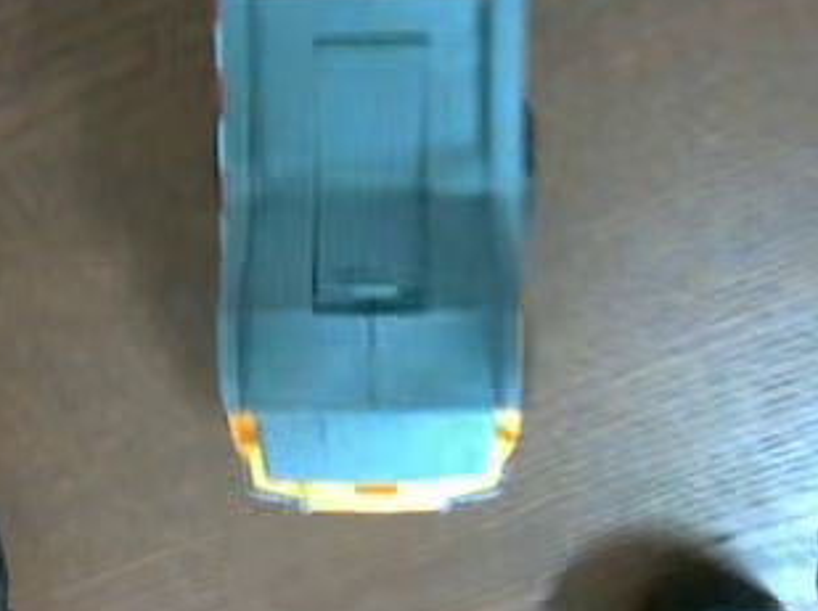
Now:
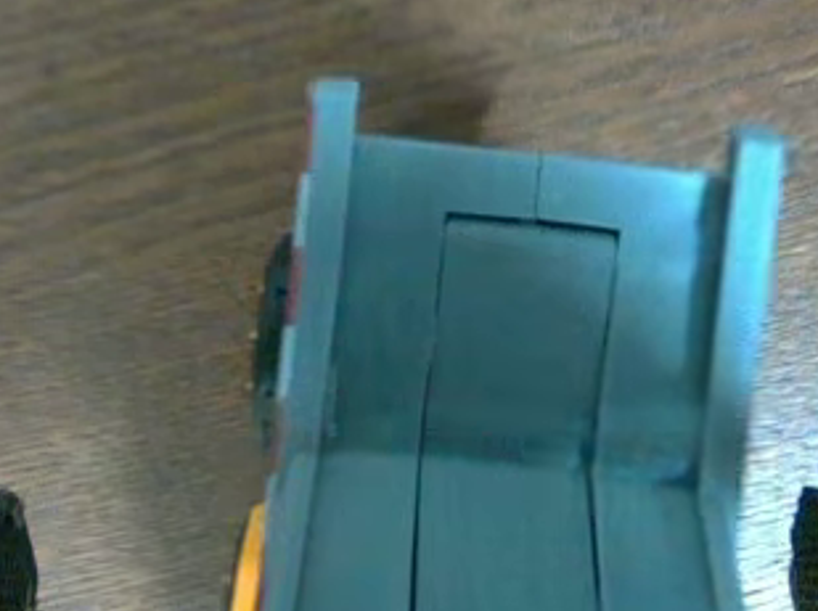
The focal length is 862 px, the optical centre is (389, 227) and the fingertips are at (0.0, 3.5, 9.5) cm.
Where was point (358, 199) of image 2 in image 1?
[255, 35]
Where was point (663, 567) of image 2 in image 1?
[468, 244]
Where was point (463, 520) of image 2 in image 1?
[344, 229]
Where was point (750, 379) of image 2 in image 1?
[515, 129]
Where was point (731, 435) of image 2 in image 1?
[511, 161]
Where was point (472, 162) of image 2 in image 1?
[325, 4]
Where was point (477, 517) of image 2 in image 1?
[353, 227]
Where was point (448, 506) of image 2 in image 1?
[335, 222]
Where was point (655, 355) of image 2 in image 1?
[455, 117]
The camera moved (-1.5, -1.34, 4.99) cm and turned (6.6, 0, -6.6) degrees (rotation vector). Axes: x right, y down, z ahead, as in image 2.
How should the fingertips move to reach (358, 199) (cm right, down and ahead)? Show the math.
Same point in image 1: (255, 35)
Lens distortion: small
Without the rotation = (255, 35) rotated by (-6.6, 0, 6.6) degrees = (274, 123)
Shift in x = 274 - 358 = -84 px
Pixels from centre = 274 - 389 = -115 px
Depth = (focal length · move right - pixels from centre · move ahead) / shift = (862 · (-1.5) - (-115) · 4.99) / (-84) = (-1293 - (-573.85)) / (-84) = -719.15 / (-84) = 8.6 cm
Right of the camera = (x - centre x) · depth / focal length = (358 - 389) · 8.6 / 862 = -0.3 cm
Down from the camera = (y - centre y) · depth / focal length = (199 - 227) · 8.6 / 862 = -0.3 cm
Offset = (right, down, depth) - fingertips = (-0.3, -0.3, 8.6) - (0.0, 3.5, 9.5) = (-0.3, -3.8, -0.9) cm
Between the fingers? no
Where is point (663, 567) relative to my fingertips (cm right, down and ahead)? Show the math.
Same point in image 1: (468, 244)
Lens distortion: small
Without the rotation = (468, 244) rotated by (-6.6, 0, 6.6) degrees = (460, 353)
Shift in y = 353 - 567 = -214 px
Pixels from centre = 353 - 227 = 126 px
Depth = (focal length · move down - pixels from centre · move ahead) / shift = (862 · (-1.34) - 126 · 4.99) / (-214) = (-1155.08 - 628.74) / (-214) = -1783.82 / (-214) = 8.3 cm
Right of the camera = (x - centre x) · depth / focal length = (663 - 389) · 8.3 / 862 = 2.6 cm
Down from the camera = (y - centre y) · depth / focal length = (567 - 227) · 8.3 / 862 = 3.3 cm
Offset = (right, down, depth) - fingertips = (2.6, 3.3, 8.3) - (0.0, 3.5, 9.5) = (2.6, -0.2, -1.2) cm
Between the fingers? maybe
